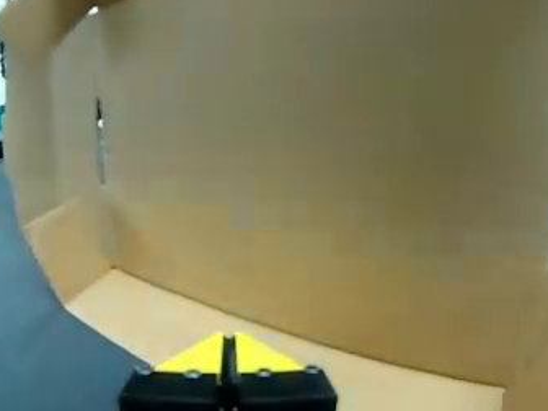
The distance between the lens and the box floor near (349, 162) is 10 centimeters.
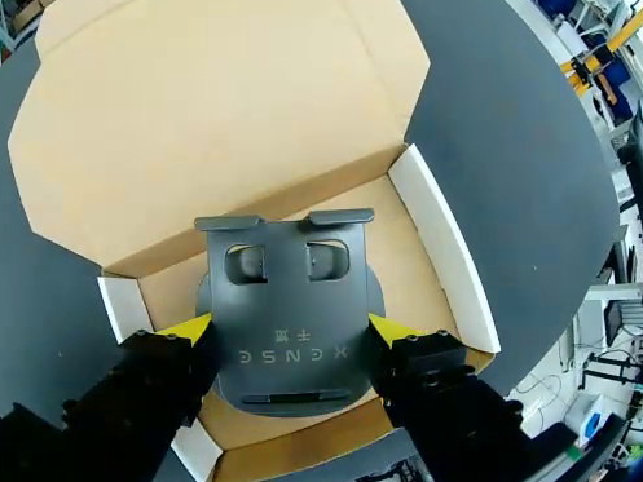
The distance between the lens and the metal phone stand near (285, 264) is 10 centimeters.
